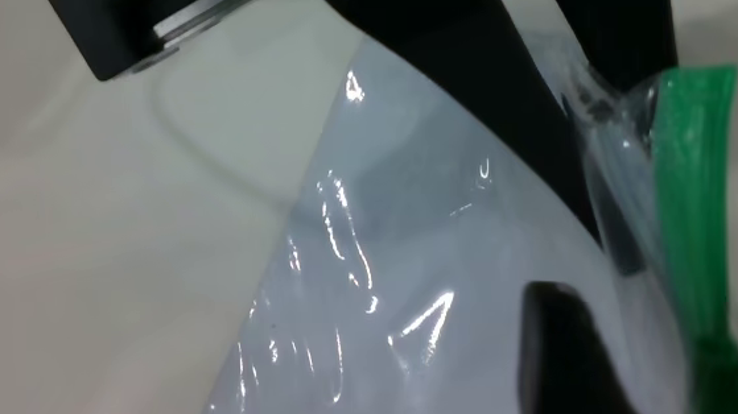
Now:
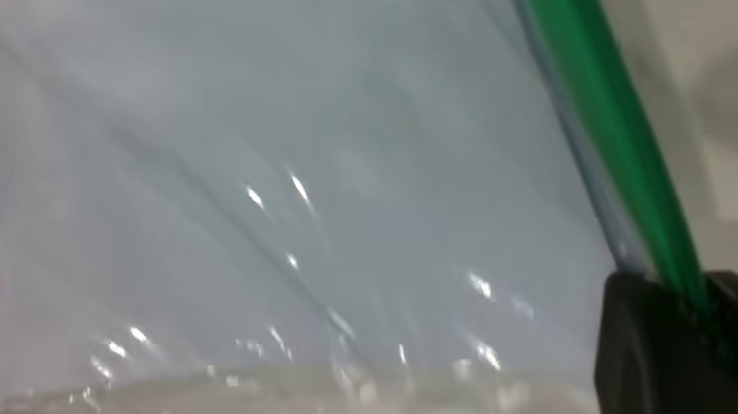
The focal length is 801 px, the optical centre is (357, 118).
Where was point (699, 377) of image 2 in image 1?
on the gripper
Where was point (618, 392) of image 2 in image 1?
on the gripper
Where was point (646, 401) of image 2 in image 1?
on the gripper
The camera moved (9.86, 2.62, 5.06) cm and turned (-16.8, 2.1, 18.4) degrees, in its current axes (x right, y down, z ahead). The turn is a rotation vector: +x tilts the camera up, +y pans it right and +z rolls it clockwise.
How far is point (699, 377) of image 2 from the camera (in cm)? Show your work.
Match in image 1: it moves with the camera, so can't triangulate
Depth by eye ~ 9.6 cm
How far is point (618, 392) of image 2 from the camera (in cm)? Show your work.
Match in image 1: it moves with the camera, so can't triangulate
Depth by eye ~ 11.5 cm
